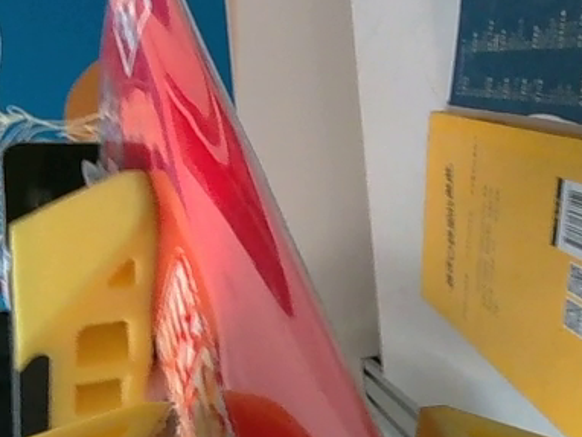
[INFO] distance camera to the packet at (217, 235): 8.4 cm.
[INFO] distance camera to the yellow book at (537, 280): 30.6 cm.
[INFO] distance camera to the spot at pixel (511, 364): 33.6 cm.
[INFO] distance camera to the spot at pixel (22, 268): 11.8 cm.
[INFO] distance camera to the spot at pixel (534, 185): 30.4 cm.
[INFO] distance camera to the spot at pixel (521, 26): 30.4 cm.
